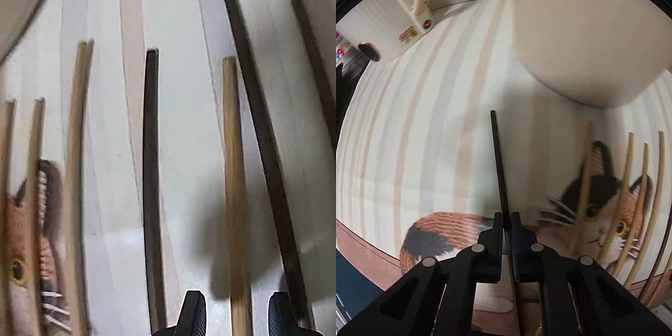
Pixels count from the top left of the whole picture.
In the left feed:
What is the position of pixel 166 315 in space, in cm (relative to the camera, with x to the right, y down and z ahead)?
(-0.2, 6.5, 14.4)

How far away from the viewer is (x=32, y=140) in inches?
7.10

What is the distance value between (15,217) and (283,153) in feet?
0.47

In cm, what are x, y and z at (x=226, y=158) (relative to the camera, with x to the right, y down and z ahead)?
(2.3, -0.4, 13.9)

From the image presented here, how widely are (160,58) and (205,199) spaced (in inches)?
2.68

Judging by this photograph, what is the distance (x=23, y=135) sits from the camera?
184 millimetres

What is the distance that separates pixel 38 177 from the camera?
0.18m

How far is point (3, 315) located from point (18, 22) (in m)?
0.18

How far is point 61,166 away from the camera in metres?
0.17

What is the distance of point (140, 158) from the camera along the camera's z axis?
155mm

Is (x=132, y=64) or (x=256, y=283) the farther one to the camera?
(x=132, y=64)

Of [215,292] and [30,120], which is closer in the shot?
[215,292]

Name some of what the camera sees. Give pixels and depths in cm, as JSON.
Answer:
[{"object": "light wooden chopstick", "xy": [236, 191], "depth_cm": 13.6}]

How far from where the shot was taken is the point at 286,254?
0.13 meters

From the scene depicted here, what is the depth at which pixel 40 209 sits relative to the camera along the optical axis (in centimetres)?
17.5

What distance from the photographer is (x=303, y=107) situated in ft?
0.43

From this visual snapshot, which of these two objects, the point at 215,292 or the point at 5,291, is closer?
the point at 215,292

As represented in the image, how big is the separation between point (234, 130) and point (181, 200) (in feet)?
0.12
